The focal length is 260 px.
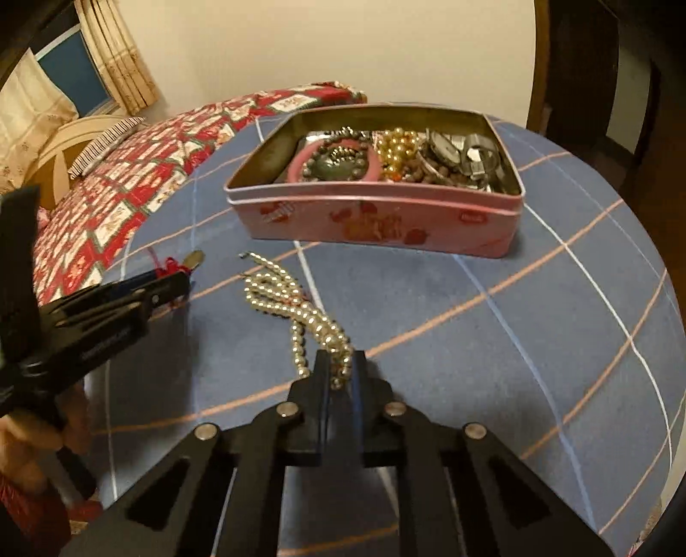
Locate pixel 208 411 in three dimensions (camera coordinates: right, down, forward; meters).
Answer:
(-0.074, 0.069, 0.129)

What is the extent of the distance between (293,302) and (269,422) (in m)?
0.087

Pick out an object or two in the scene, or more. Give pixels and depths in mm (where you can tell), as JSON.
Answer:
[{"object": "pink tin", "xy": [377, 223], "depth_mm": 153}, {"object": "pearl necklace", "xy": [296, 309]}]

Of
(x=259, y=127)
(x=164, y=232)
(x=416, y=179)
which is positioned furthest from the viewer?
(x=259, y=127)

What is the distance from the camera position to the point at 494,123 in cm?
23.3

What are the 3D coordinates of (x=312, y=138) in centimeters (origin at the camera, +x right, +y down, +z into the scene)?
(-2.5, -16.9, 25.3)

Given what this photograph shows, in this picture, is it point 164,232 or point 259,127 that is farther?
point 259,127

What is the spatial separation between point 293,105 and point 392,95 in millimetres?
1048

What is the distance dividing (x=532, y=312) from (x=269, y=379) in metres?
0.156

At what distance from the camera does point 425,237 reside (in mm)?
151

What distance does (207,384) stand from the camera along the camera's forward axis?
13.8cm

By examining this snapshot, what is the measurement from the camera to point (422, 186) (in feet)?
0.407

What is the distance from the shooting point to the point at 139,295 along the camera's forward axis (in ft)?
0.415

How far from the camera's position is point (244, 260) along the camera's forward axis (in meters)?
0.187

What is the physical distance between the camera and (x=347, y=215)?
0.507ft

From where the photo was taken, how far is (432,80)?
2.924ft

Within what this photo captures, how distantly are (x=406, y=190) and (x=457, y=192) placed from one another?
28 millimetres

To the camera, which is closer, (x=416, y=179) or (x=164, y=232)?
(x=416, y=179)
